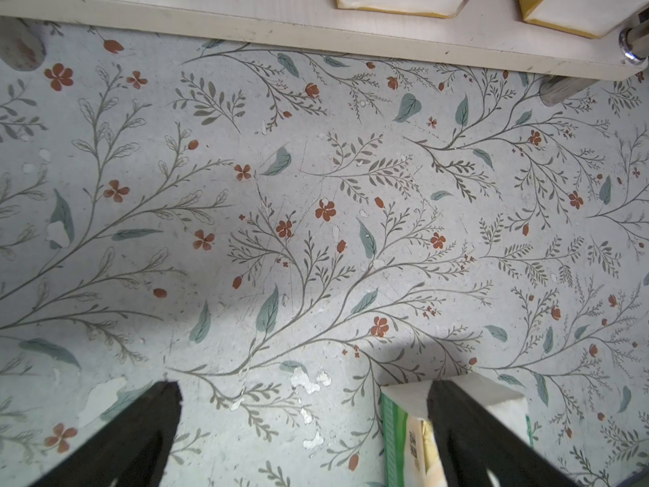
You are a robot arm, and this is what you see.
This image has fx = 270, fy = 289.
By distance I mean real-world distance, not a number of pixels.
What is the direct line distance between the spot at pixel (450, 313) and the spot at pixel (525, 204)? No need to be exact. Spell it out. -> Thirteen centimetres.
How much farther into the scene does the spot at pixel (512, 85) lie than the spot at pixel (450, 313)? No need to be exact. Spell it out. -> Five centimetres.
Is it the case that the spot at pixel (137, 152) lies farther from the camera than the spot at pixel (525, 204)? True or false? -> False.
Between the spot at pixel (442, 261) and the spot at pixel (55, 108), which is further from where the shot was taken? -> The spot at pixel (442, 261).
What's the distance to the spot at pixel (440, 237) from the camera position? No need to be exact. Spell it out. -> Twenty-four centimetres.
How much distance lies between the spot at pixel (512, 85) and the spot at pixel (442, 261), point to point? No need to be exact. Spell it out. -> Nineteen centimetres.
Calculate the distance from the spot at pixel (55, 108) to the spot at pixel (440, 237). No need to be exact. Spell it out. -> Twenty-nine centimetres.
